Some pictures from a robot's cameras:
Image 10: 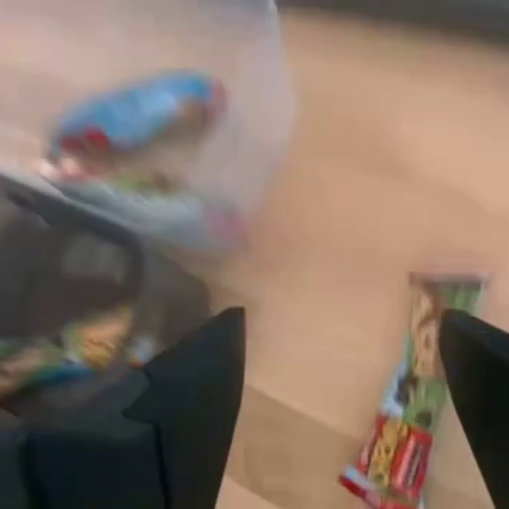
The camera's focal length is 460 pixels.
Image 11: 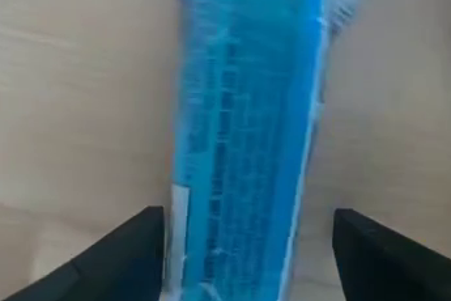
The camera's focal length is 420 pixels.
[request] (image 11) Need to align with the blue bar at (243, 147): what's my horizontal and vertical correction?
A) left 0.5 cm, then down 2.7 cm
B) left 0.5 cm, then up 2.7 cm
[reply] B
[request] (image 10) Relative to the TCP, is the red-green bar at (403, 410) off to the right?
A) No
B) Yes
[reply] B
